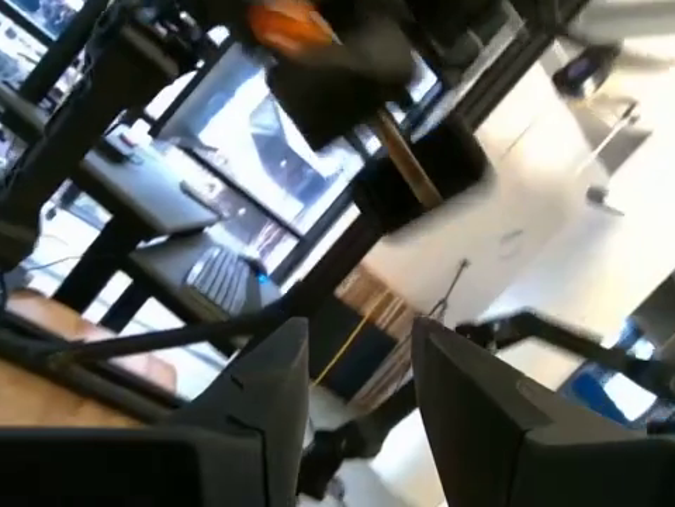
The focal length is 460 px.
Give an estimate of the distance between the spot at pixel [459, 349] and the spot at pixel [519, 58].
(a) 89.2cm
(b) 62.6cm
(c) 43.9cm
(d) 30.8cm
(b) 62.6cm

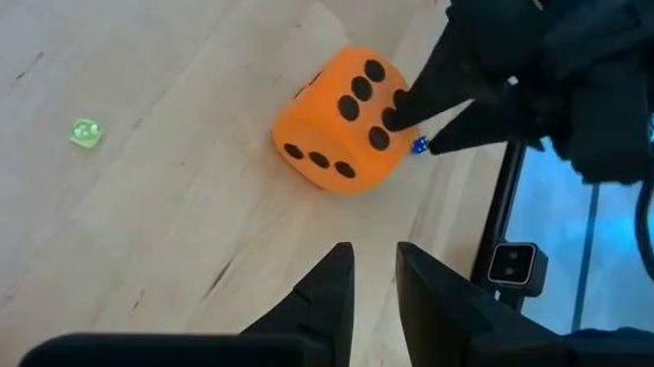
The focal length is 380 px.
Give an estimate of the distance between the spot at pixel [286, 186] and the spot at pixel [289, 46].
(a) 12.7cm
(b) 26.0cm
(a) 12.7cm

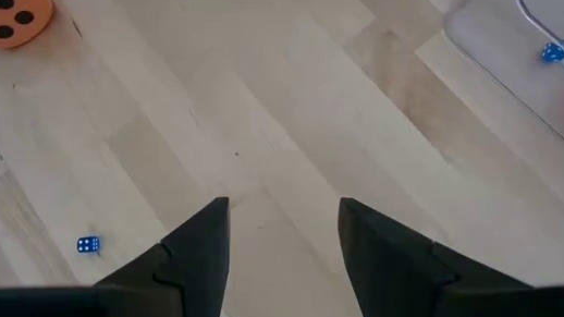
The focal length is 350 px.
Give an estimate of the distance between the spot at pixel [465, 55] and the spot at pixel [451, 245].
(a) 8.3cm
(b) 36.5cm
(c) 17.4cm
(c) 17.4cm

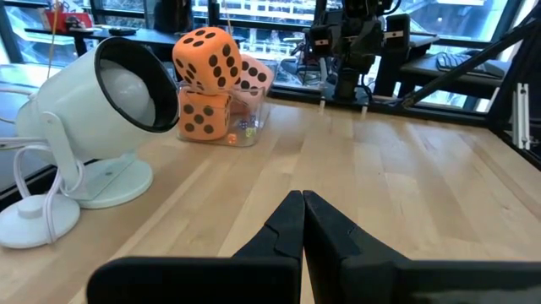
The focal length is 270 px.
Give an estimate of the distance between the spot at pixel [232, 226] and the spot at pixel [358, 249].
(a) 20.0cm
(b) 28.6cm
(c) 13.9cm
(b) 28.6cm

